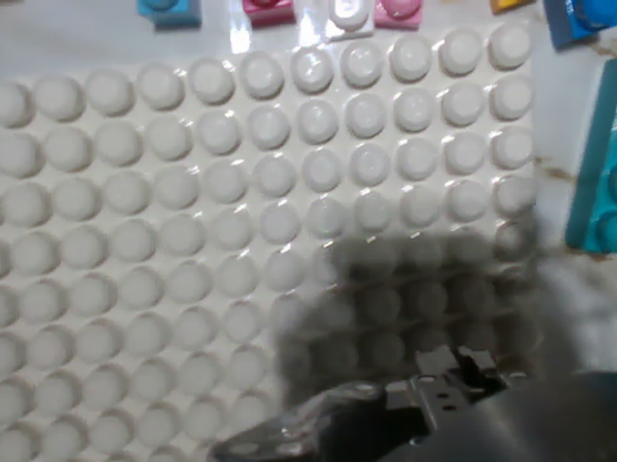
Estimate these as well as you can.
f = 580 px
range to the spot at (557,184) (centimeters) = 41.1
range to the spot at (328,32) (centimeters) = 38.1
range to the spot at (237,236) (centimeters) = 38.9
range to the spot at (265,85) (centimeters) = 37.1
